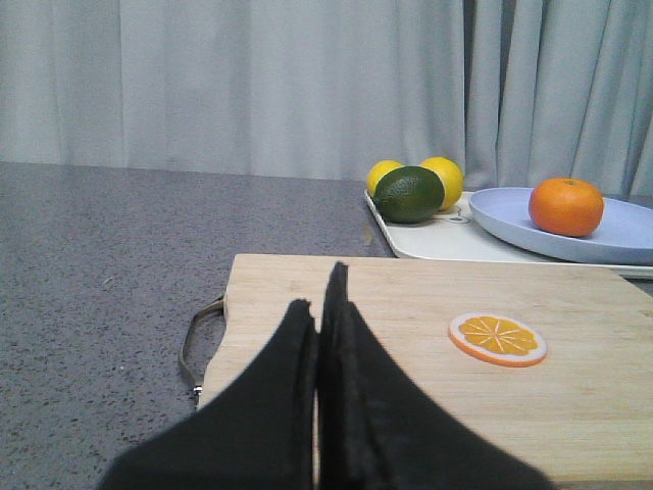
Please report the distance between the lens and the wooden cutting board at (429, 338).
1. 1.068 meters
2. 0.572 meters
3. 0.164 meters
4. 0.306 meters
4
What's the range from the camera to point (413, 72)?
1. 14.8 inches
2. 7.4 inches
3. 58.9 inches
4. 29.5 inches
4
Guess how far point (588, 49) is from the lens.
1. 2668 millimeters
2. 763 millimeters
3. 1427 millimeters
2
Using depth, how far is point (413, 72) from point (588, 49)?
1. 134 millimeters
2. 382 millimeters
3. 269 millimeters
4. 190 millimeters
3
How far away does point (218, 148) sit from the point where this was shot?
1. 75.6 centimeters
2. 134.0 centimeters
1
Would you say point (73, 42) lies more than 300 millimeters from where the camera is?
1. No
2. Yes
2
